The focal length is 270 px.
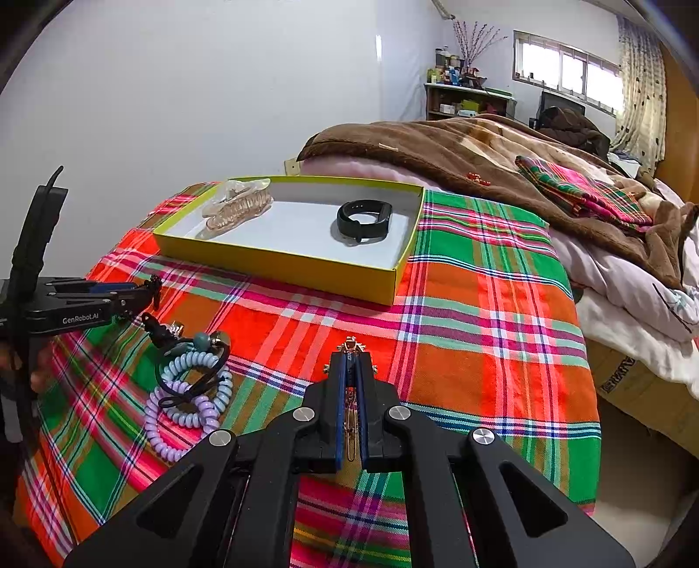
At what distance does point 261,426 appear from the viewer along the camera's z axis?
5.17 inches

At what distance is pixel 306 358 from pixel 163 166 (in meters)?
0.988

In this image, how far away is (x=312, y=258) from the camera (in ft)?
0.600

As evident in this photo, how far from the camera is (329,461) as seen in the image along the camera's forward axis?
0.064m

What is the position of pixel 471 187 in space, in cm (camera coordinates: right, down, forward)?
(21.2, -18.1, 40.2)

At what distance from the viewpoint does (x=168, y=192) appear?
2.596 ft

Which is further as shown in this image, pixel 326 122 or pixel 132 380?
pixel 326 122

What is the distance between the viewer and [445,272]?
0.211m

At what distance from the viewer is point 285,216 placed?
297 mm

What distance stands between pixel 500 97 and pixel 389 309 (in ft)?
7.269

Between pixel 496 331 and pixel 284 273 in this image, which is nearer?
pixel 496 331

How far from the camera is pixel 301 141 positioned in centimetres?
115.7

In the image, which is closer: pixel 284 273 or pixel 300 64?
pixel 284 273

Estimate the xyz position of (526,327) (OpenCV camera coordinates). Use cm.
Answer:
(13.1, 2.5, 16.4)

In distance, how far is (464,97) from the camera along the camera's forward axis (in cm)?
166.6

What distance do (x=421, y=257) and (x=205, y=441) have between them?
0.209m

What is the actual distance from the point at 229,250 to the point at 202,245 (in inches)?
1.39

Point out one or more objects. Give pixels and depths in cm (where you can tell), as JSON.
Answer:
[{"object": "brown blanket", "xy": [459, 149], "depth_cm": 52.4}, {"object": "box", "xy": [280, 262], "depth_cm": 19.8}, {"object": "small gold ornament", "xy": [350, 348]}]
